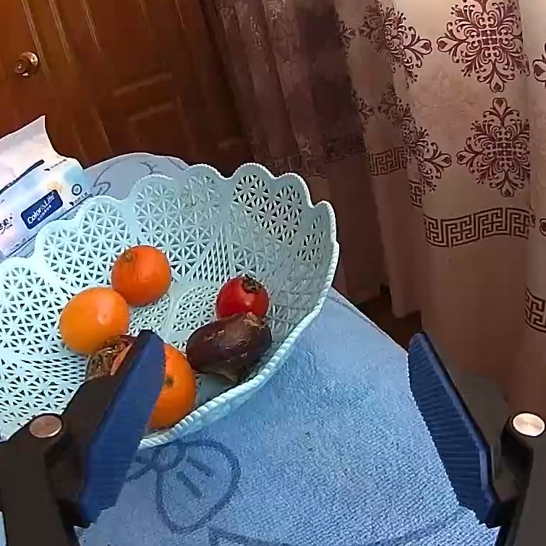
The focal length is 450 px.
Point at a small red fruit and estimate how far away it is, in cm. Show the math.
Pixel: (241, 293)
Opposite edges: (217, 297), (268, 295)
Size in pixels = √((268 − 217)² + (297 − 295)²) = 51 px
Real size ≈ 2.7 cm
Depth = focal length × real size ÷ size in pixels = 450 × 2.7 ÷ 51 = 23.8 cm
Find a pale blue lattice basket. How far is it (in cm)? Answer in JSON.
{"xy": [217, 228], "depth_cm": 29.6}
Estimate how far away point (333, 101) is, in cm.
89.9
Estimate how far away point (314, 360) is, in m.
0.209
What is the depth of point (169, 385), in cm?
17.5
